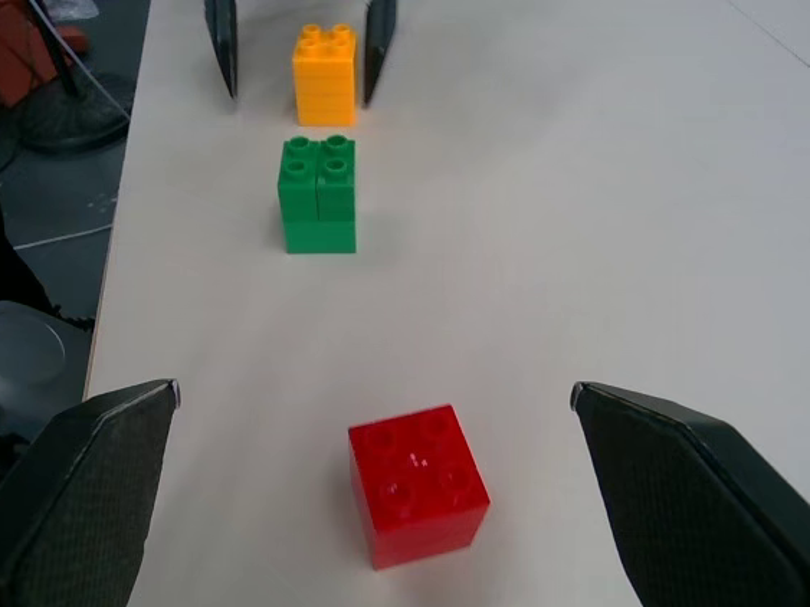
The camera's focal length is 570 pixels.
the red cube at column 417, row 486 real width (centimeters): 3.3
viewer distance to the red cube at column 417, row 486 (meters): 0.148
